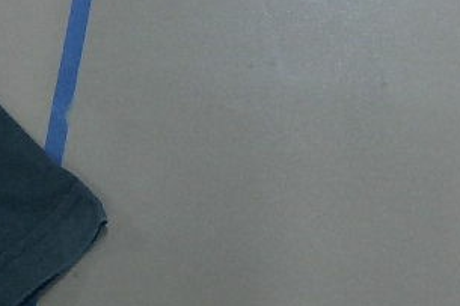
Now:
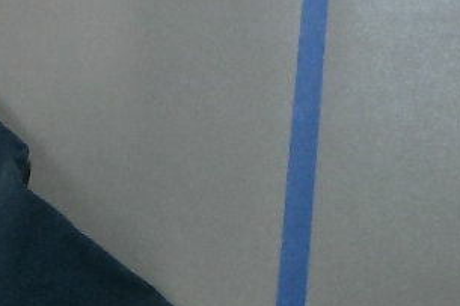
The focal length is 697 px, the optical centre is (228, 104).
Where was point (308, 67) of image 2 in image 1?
out of view
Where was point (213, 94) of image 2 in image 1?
out of view
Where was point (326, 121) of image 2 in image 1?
out of view
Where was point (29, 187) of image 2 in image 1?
out of view
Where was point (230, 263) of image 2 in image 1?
[26, 65]
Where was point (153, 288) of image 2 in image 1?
out of view
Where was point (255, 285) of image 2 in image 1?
[42, 80]
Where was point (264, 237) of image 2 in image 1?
[51, 49]
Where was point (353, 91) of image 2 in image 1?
out of view
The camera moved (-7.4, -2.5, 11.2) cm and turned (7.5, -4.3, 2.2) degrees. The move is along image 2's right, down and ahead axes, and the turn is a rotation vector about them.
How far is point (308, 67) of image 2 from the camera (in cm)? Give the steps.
Same point in image 1: out of view, so can't triangulate
Estimated depth ~ 25.9 cm
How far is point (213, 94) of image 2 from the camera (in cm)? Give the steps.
Same point in image 1: out of view, so can't triangulate
Estimated depth ~ 26.1 cm
